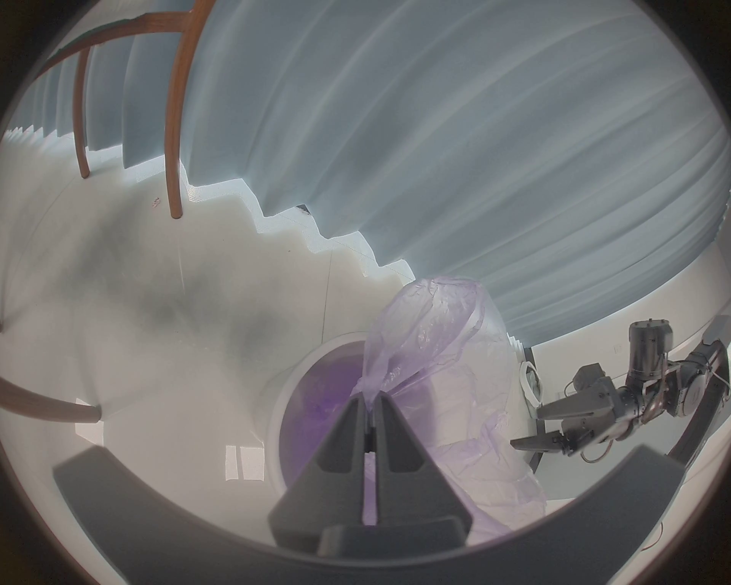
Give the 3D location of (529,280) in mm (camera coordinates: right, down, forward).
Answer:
(709, -55, 701)

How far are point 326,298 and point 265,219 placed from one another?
0.270 meters

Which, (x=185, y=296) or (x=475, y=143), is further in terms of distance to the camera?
(x=475, y=143)

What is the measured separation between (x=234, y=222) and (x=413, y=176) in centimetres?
45.5

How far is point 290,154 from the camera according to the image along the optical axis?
310mm

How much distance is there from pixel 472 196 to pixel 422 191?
0.130 meters

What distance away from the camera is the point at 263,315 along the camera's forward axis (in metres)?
0.386

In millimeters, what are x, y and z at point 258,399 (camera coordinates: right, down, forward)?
(-199, 198, 314)

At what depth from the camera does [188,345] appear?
27.1 centimetres

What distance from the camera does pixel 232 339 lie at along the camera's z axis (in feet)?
1.078

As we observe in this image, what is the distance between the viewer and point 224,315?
0.335m

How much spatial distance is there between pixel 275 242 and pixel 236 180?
0.235 m

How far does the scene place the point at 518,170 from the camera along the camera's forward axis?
0.315 metres

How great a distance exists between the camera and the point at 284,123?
11.73 inches

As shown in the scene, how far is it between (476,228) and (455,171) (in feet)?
0.725

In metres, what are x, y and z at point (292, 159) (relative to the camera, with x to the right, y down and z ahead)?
(-0.139, -0.255, 0.322)

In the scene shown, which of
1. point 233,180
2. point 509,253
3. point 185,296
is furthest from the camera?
point 509,253

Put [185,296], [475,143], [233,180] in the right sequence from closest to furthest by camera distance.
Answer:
[185,296] → [475,143] → [233,180]

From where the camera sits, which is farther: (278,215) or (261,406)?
(278,215)

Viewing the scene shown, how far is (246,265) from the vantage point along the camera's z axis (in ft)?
1.317

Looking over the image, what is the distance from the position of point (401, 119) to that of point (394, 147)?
5.8cm

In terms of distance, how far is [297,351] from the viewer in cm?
40.3

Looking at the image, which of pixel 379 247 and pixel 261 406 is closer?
pixel 261 406
